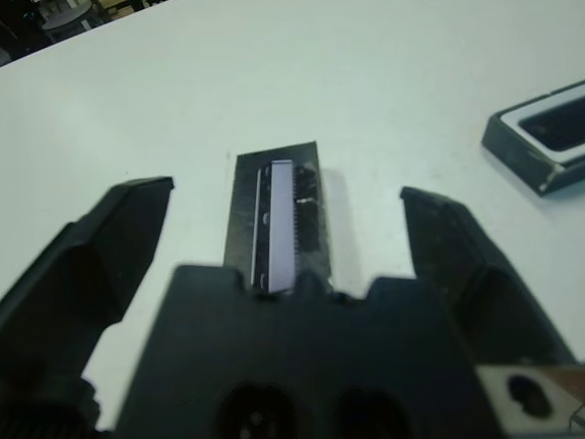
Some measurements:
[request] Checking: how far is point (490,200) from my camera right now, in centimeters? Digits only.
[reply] 16.7
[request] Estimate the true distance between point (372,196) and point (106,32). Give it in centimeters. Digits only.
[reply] 56.2
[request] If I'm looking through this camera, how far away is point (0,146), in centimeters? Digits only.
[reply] 35.4
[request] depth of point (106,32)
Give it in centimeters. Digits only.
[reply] 49.0
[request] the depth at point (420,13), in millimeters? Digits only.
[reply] 306
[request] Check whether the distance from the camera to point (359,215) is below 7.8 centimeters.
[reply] No.
